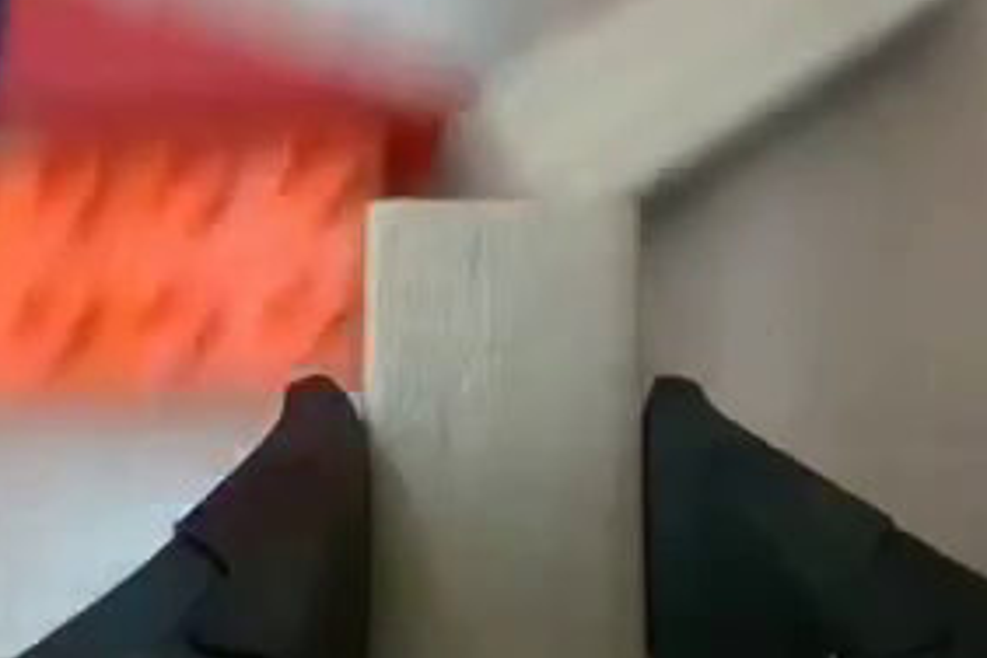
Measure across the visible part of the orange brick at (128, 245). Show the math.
True size: about 3.2 cm
Edge pixels: (124, 137), (135, 396)
Size in pixels = sqrt((135 - 124)^2 + (396 - 137)^2) = 259 px
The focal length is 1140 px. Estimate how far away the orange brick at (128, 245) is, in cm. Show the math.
Depth = focal length * true size / size in pixels = 1140 * 3.2 / 259 = 14.1 cm
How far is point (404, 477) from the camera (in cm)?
9.7
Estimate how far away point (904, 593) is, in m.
0.065
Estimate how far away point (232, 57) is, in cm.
14.5
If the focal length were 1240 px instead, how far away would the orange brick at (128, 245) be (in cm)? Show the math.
Depth = focal length * true size / size in pixels = 1240 * 3.2 / 259 = 15.3 cm
